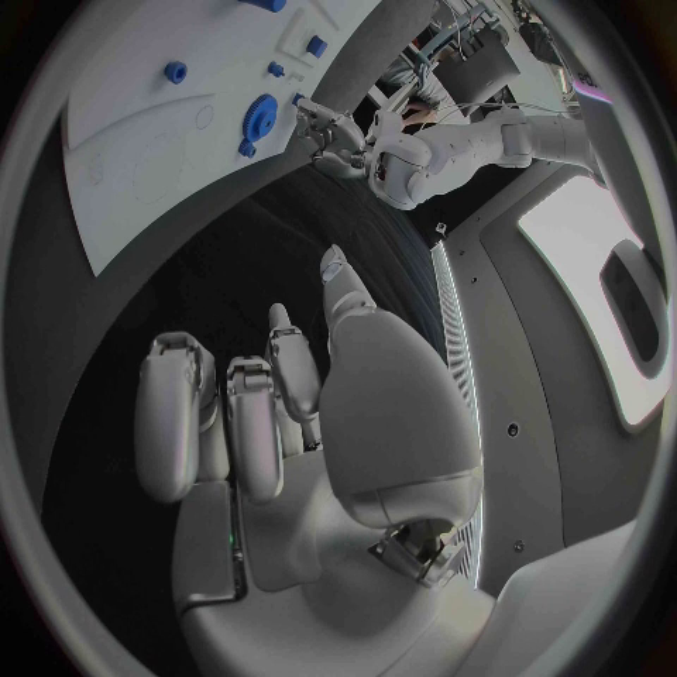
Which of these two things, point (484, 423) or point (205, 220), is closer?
point (205, 220)

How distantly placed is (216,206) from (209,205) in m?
0.025

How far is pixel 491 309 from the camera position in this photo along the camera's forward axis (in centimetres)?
144.7

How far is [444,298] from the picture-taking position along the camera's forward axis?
207.0 cm

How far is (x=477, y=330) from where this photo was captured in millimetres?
1502

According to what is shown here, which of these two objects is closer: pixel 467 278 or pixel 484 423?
pixel 484 423

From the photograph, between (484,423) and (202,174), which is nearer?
(202,174)

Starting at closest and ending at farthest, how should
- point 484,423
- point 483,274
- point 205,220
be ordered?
point 205,220 < point 484,423 < point 483,274

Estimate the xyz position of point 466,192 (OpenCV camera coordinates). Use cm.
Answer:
(198.7, -173.9, 210.8)

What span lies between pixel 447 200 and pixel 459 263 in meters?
0.901

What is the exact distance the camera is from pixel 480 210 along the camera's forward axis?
2.110 meters

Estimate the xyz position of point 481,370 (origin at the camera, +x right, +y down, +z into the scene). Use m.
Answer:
(1.249, 0.218, 1.302)

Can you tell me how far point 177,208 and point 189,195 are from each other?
0.83 inches

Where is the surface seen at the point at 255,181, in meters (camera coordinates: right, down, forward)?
(-0.163, -0.266, 0.332)

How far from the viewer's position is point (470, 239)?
210.8cm

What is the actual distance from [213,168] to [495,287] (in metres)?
2.246

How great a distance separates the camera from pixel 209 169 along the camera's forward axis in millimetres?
180

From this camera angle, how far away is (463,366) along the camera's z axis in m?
1.469

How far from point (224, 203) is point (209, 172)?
10.5cm

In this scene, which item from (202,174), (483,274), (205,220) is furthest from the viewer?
(483,274)

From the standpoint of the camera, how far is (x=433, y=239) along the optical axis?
282.6 cm

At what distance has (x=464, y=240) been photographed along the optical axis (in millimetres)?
2202

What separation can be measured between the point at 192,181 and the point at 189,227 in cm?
7.8
